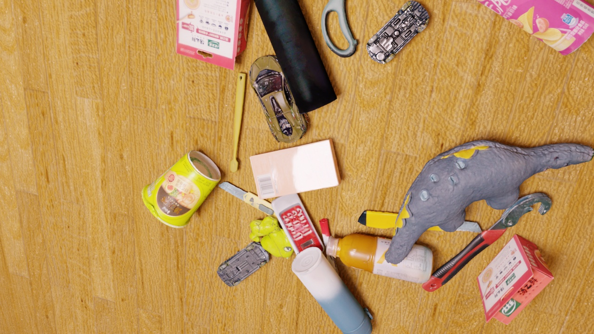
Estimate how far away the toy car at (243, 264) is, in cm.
88.4
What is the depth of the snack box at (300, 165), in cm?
77.8
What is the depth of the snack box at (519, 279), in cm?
70.2
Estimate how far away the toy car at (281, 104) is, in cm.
74.4
